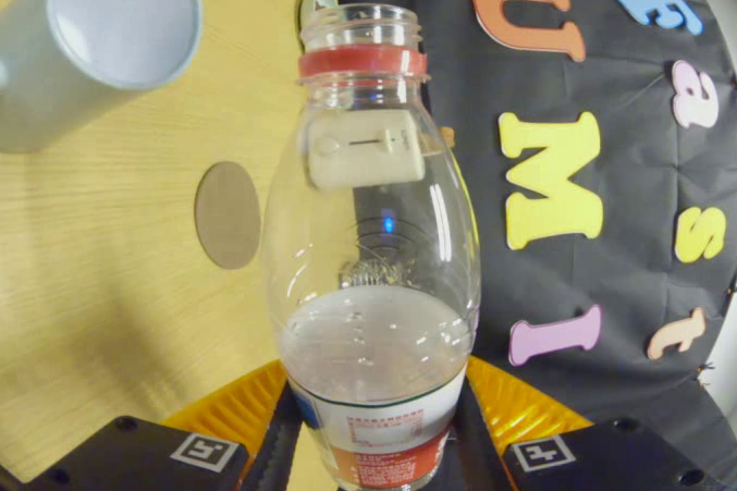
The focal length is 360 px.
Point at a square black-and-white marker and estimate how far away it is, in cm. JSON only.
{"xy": [204, 451], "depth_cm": 6.3}
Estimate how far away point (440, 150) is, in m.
0.093
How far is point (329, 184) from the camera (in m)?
0.085
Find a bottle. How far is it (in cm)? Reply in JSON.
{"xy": [372, 274], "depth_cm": 8.7}
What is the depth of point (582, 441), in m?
0.064
